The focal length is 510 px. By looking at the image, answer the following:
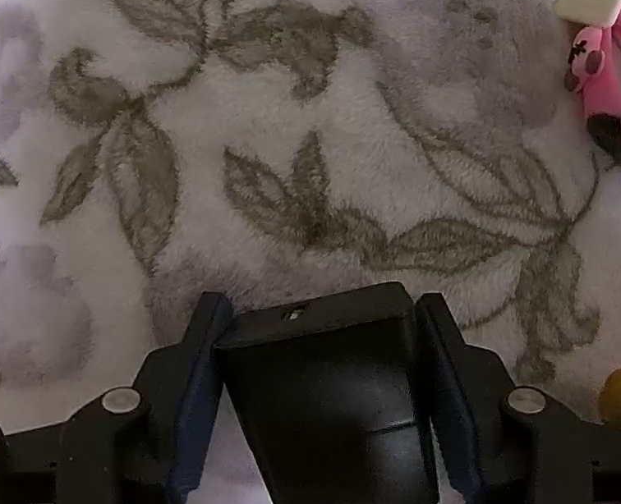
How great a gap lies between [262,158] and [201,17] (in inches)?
1.81

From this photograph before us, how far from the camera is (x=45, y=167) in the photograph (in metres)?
0.13

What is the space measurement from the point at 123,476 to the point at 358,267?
8.1 cm

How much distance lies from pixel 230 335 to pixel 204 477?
0.05 m

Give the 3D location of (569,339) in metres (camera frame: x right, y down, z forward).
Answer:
(0.074, 0.027, 0.130)

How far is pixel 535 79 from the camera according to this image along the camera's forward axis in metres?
0.13

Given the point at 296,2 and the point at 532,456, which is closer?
the point at 532,456

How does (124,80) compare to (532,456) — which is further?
(124,80)

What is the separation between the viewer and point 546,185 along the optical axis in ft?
0.43

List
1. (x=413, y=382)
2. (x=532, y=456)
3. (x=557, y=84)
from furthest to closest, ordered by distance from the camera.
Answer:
(x=557, y=84) → (x=413, y=382) → (x=532, y=456)

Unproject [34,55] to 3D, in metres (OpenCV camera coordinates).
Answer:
(-0.087, -0.059, 0.133)

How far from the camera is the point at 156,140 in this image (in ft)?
0.43

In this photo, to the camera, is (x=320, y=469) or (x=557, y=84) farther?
(x=557, y=84)

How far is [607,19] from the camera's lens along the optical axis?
113 mm

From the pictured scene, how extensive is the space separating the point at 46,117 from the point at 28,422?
94mm

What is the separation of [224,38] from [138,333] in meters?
0.09

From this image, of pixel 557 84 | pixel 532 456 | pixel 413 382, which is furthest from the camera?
pixel 557 84

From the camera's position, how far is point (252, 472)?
0.13m

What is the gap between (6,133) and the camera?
0.13 meters

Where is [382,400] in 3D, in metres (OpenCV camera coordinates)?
(0.015, 0.031, 0.102)

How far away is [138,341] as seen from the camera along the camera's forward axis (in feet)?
0.43

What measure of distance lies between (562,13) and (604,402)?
116 millimetres

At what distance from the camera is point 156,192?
0.433 ft
